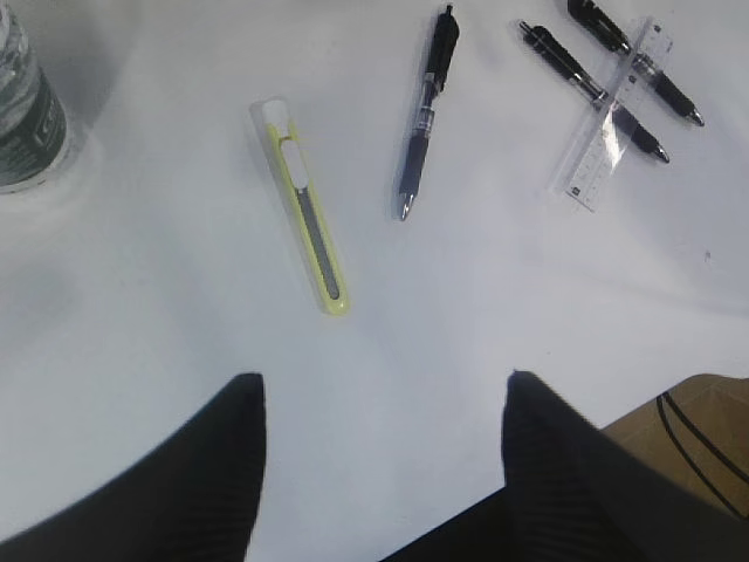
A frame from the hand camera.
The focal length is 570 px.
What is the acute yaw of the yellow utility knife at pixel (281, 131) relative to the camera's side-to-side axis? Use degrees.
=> 70
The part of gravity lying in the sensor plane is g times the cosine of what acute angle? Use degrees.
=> 71
